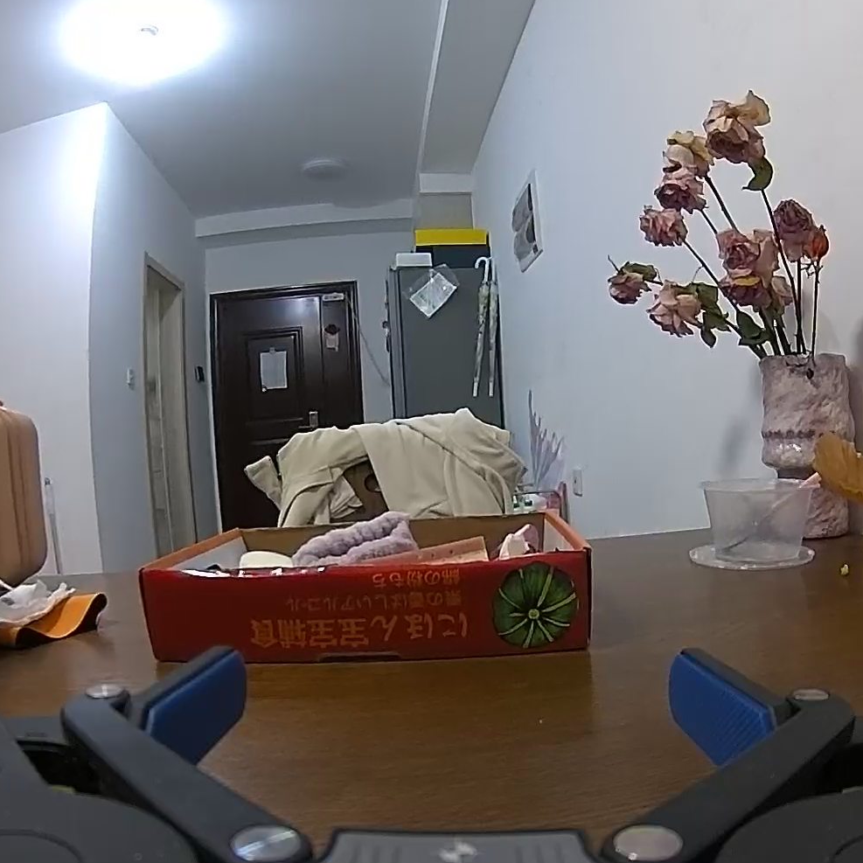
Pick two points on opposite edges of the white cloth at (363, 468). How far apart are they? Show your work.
Real span ≈ 60.1 cm
Endpoints: (248, 475), (519, 459)
Span in the image = √((519 - 248)² + (475 - 459)²) = 271 px
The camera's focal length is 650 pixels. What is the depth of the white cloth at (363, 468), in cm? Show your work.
Distance from the camera = focal length · real span / span in the image = 650 · 60.1 / 271 = 144.2 cm
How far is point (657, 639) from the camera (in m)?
0.456
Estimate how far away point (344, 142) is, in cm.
351.9
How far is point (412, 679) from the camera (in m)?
0.411
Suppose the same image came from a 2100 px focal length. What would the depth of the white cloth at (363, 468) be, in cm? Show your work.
Distance from the camera = focal length · real span / span in the image = 2100 · 60.1 / 271 = 465.7 cm
